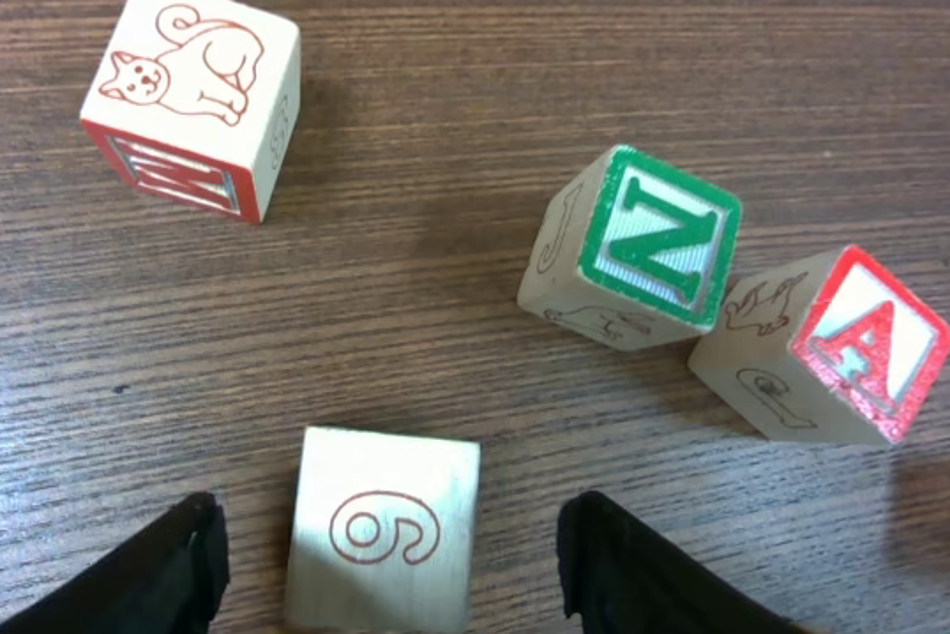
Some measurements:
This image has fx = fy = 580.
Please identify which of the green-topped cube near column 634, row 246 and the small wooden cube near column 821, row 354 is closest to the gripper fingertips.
green-topped cube
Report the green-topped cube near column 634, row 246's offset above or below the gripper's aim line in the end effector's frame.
3.6 cm up
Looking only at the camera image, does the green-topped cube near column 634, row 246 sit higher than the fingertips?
yes
